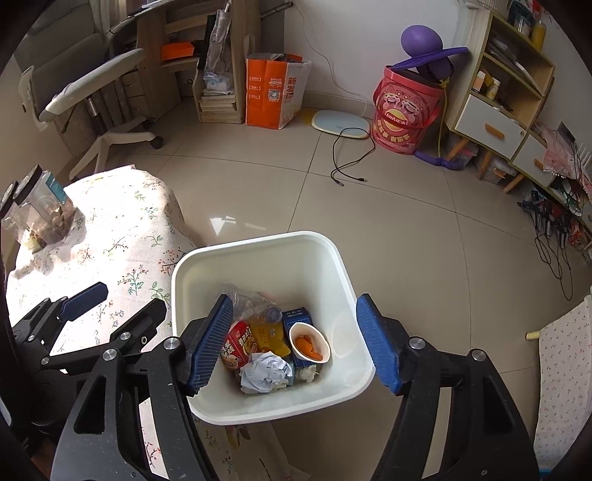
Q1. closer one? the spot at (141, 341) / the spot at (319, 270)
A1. the spot at (141, 341)

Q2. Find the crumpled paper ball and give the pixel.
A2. (266, 372)

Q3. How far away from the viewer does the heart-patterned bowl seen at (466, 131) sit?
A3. not in view

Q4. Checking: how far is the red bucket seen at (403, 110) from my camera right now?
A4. 71.9 cm

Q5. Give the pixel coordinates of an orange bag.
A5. (273, 92)

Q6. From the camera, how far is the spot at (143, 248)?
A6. 28.7 cm

